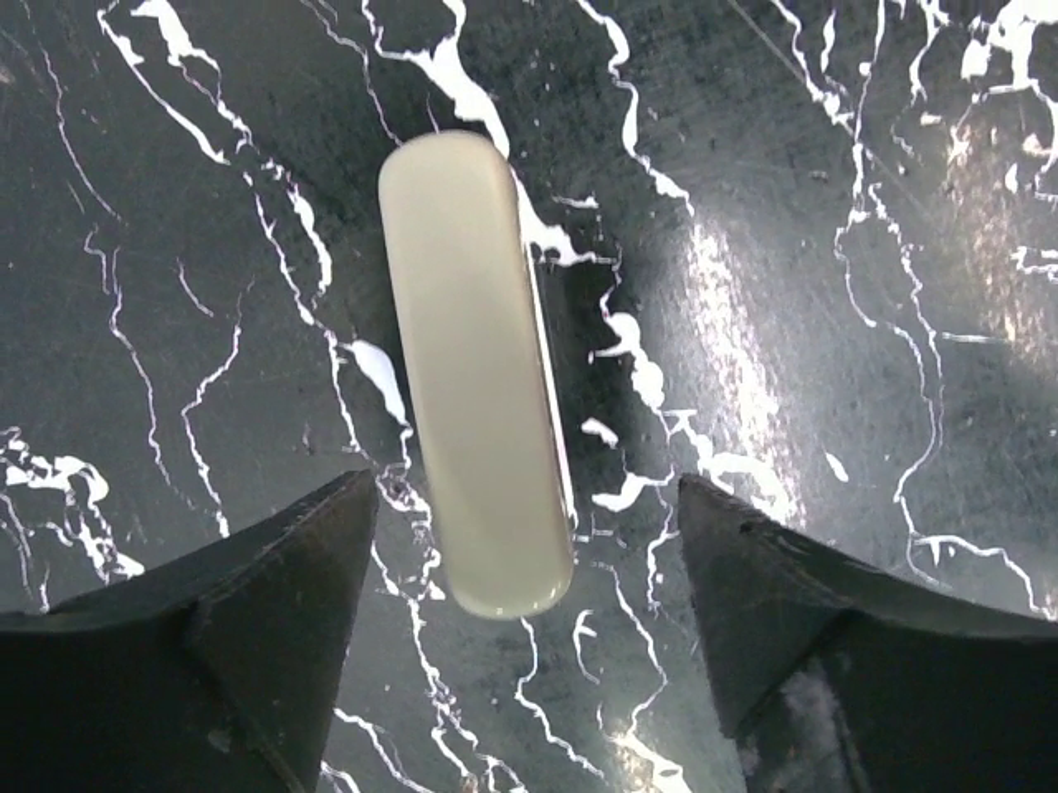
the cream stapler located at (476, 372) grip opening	0.030 metres
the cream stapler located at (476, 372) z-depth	0.134 metres
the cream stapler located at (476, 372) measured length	0.102 metres
